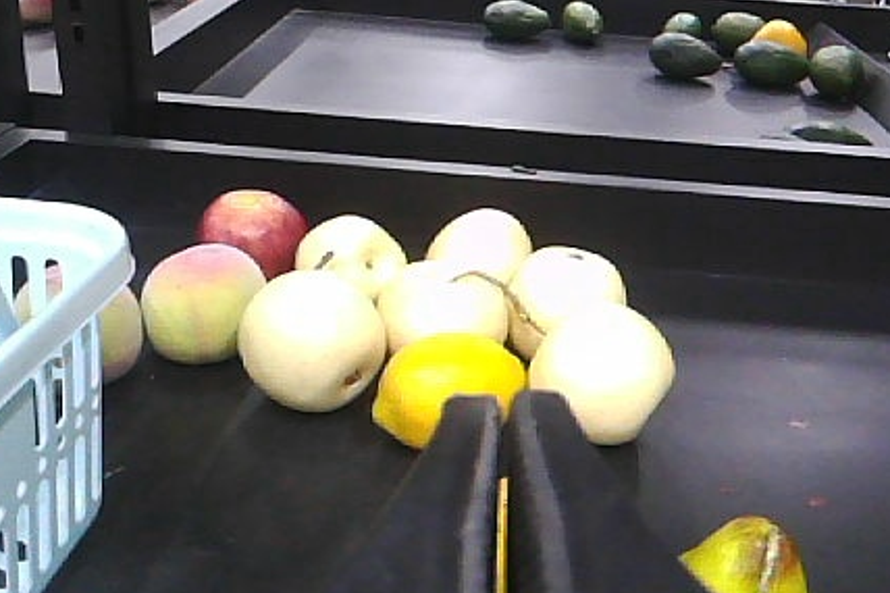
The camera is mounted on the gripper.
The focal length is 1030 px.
- How wide is the apple at (310, 329), so I know how far to open the claw?
- 85mm.
- What is the true 3D distance from the lemon at (446, 365) to the apple at (310, 329)?
- 82mm.
